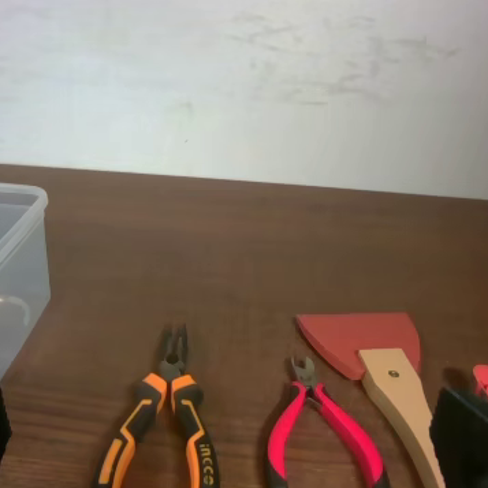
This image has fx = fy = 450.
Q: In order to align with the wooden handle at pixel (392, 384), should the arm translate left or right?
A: right
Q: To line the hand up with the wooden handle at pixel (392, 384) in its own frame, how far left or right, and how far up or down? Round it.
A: right 5 inches; down 6 inches
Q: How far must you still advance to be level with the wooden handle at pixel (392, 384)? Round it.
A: 6 inches
